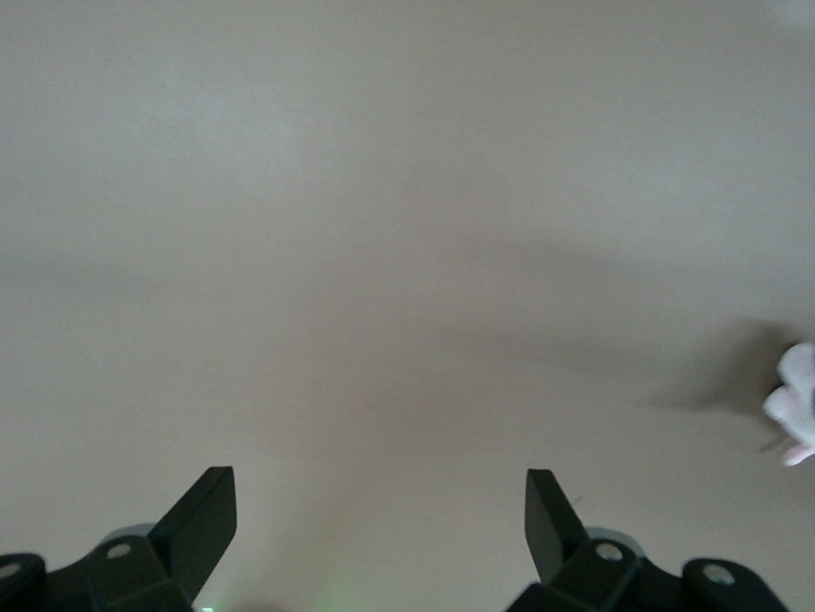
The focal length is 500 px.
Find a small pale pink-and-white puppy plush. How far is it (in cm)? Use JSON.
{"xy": [791, 404], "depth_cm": 56.3}
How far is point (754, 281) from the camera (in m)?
0.56
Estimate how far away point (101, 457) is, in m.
0.61
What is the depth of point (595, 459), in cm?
61.9
